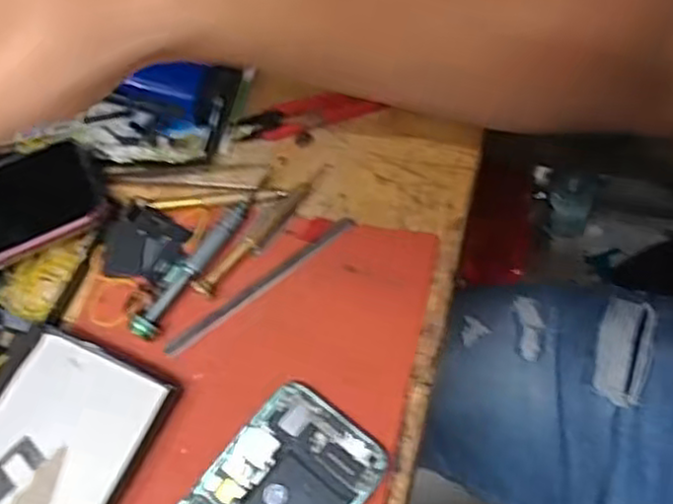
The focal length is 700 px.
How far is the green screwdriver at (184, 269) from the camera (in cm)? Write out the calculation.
Opposite edges: (243, 201), (137, 336)
Real size across the view ≈ 10.3 cm
Size in the image = √((243 − 137)² + (336 − 201)²) = 172 px
Distance from the camera = focal length × real size / size in the image = 700 × 10.3 / 172 = 41.9 cm
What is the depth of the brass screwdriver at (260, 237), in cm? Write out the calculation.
Opposite edges: (326, 164), (201, 293)
Real size across the view ≈ 11.1 cm
Size in the image = √((326 − 201)² + (293 − 164)²) = 180 px
Distance from the camera = focal length × real size / size in the image = 700 × 11.1 / 180 = 43.2 cm
